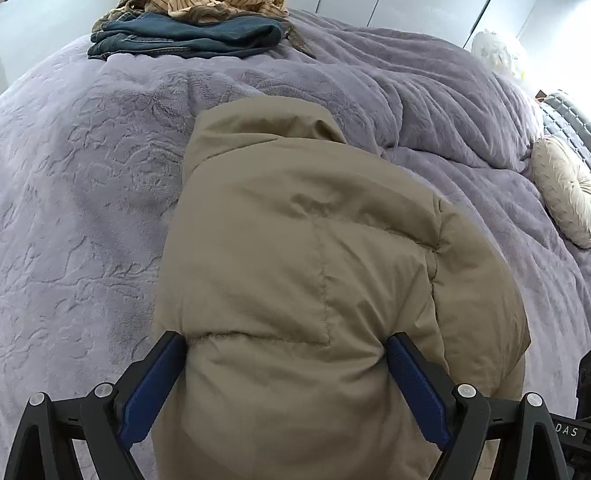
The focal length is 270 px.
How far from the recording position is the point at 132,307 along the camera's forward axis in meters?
0.157

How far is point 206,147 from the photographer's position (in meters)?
0.147

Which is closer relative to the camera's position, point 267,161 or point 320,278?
point 320,278

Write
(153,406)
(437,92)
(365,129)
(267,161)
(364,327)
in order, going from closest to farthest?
1. (153,406)
2. (364,327)
3. (267,161)
4. (365,129)
5. (437,92)

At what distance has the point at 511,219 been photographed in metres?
0.407

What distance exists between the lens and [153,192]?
185 millimetres

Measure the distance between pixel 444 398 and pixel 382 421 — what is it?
0.047 meters

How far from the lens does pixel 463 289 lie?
0.112 metres

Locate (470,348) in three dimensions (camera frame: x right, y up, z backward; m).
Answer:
(0.084, -0.049, -0.099)

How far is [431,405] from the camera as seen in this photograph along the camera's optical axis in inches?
2.54

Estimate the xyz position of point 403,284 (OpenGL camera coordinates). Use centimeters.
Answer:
(4.8, -1.9, -11.1)

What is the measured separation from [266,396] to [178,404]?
4.2 cm

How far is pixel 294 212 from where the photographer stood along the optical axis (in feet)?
0.373

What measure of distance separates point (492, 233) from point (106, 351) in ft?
1.703

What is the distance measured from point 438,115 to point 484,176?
202mm

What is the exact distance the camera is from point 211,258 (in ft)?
0.345

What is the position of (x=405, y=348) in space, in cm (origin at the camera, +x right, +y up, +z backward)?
(4.4, -4.2, -9.4)

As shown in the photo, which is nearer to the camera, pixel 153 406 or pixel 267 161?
pixel 153 406

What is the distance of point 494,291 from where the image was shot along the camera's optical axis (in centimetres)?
10.5

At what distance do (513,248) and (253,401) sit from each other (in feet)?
1.568

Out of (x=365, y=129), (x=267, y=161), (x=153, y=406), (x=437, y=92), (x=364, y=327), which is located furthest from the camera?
(x=437, y=92)

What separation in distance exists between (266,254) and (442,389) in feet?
0.268

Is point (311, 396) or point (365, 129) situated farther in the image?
point (365, 129)
